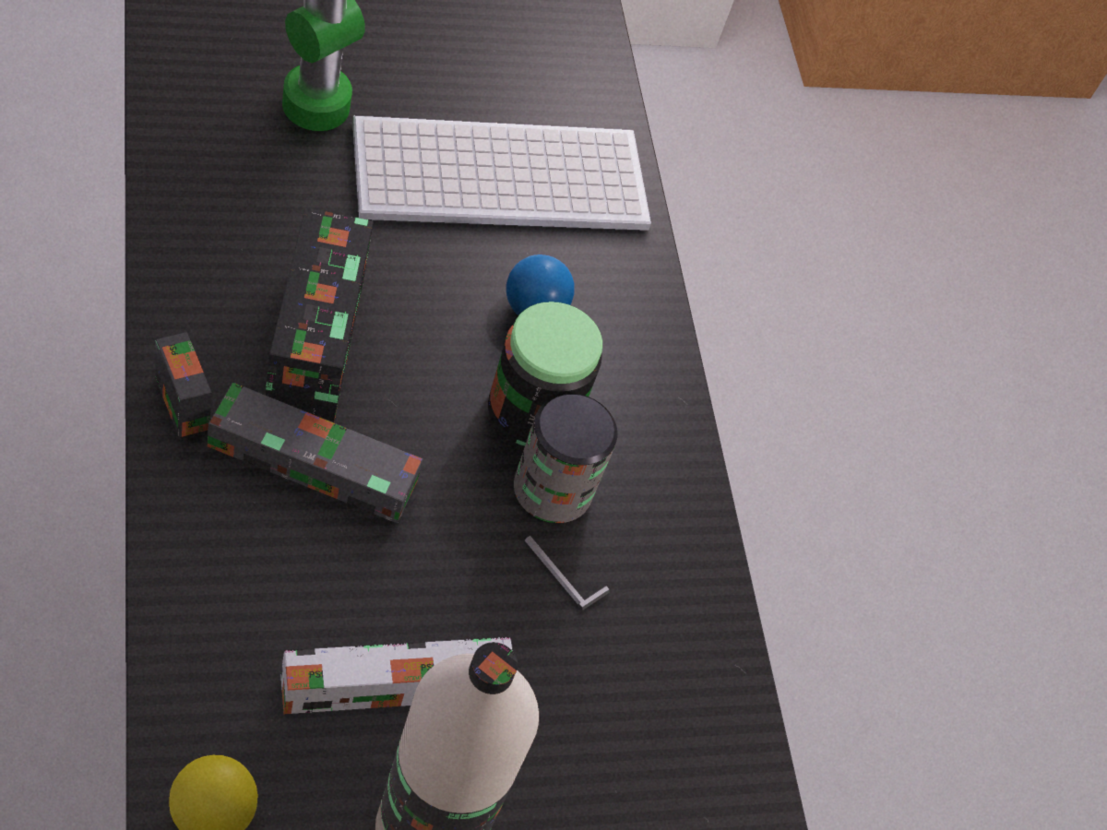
The front-to-back separation from the bottle at pixel (460, 743) back to point (1031, 632) is 5 feet.
The camera depth at the box at pixel (314, 452) is 5 feet.
Comparing how far the ball at pixel (213, 795) and point (565, 517) are from the camera, the nearer is the ball at pixel (213, 795).
The image puts the hex key at pixel (564, 580) at a depth of 5 feet.
The direct distance between the box at pixel (314, 452) and the ball at pixel (213, 795) works out to 1 foot.
From the viewpoint of this photo, point (117, 407) is 8 feet away.
Seen from the camera, point (1089, 796) lies at a depth of 8 feet.
